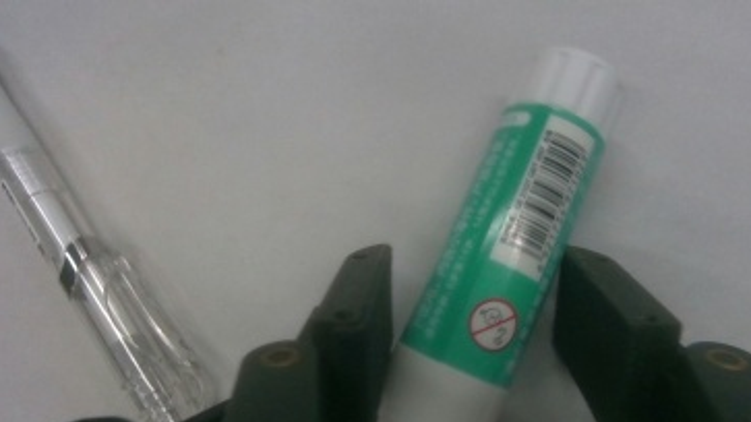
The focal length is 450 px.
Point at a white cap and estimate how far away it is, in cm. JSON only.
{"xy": [572, 81], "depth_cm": 9.9}
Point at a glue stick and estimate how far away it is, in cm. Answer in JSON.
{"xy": [460, 346], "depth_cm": 8.8}
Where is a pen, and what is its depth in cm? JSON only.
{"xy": [164, 377], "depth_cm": 10.5}
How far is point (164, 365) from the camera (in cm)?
10.6
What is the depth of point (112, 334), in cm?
10.5
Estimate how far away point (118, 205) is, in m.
0.12
